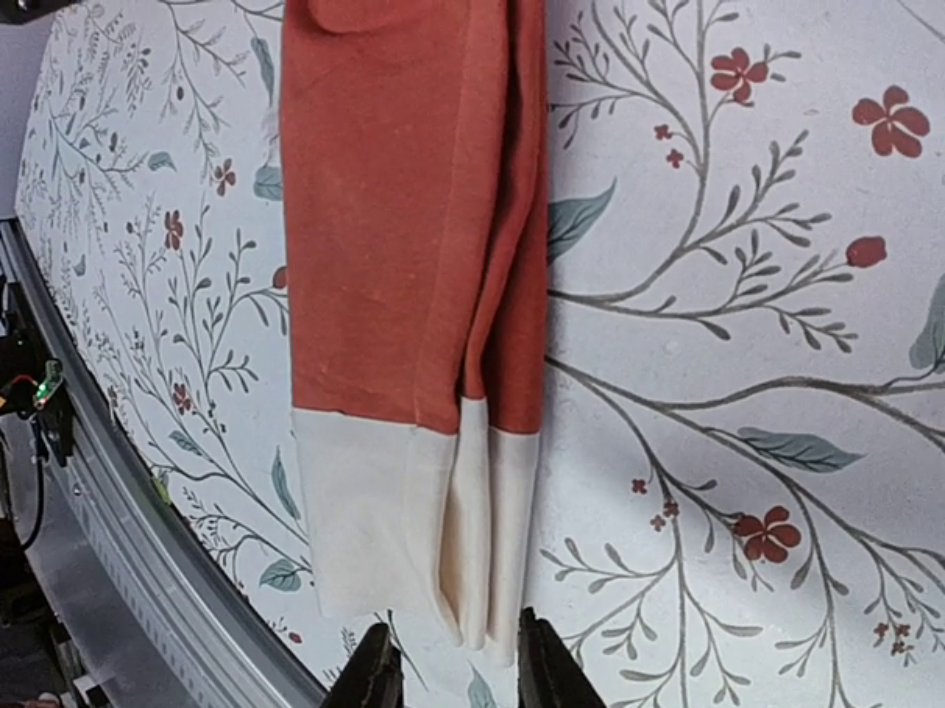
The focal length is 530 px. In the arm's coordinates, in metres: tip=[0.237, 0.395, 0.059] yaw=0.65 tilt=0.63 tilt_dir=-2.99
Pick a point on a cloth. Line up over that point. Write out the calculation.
Cloth: at (412, 117)
Where the gripper would land: (558, 541)
Offset right in the image: about -0.030 m
Offset up in the image: about 0.109 m
Image right, in the arm's axes = (cos(yaw), sin(yaw)) = (cos(0.65), sin(0.65)) = (0.796, 0.605)
Image up, in the arm's axes = (-sin(yaw), cos(yaw)) = (-0.605, 0.796)
Move = offset right * image right + offset up * image up = -0.030 * (0.796, 0.605) + 0.109 * (-0.605, 0.796) = (-0.090, 0.069) m
New position = tip + move = (0.237, 0.395) + (-0.090, 0.069) = (0.147, 0.464) m
Distance to move = sqrt((-0.090)^2 + 0.069^2) = 0.113 m
Lined up before the move (within 0.02 m)? 0.113 >= 0.02, so no
